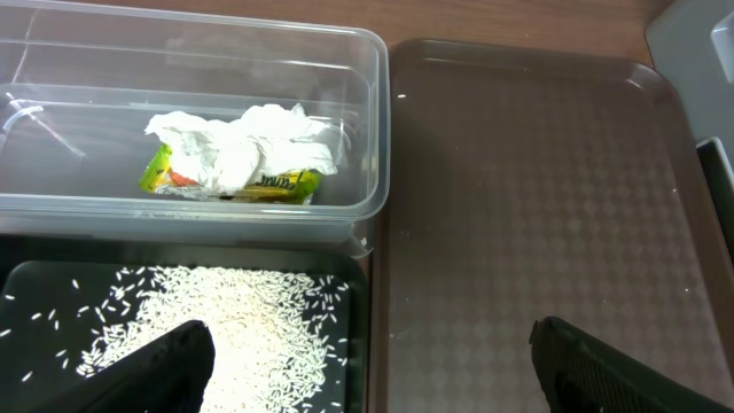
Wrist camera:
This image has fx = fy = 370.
[request] the white napkin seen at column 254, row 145 less than 8 cm from the end effector fingertips
[1] Yes
[2] No
[reply] [2]
[request] Does the TCP fall short of the black tray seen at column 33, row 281 after 10 cm along its heading?
[1] No
[2] Yes
[reply] [2]
[request] How far to the left or right of where the gripper is pointing is the black tray?
[1] left 24.1 cm
[2] right 24.1 cm
[reply] [1]
[request] how much further does the gripper need to advance to be level with the tub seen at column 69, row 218
[1] 12.5 cm
[2] 4.7 cm
[3] 7.6 cm
[4] 2.9 cm
[reply] [1]
[request] Does the end effector need a leftward or rightward shift to align with the tub?
[1] right
[2] left
[reply] [2]
